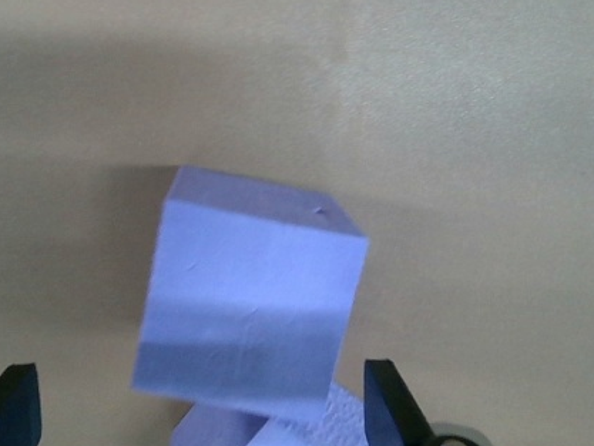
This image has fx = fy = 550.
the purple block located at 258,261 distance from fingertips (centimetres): 3.7
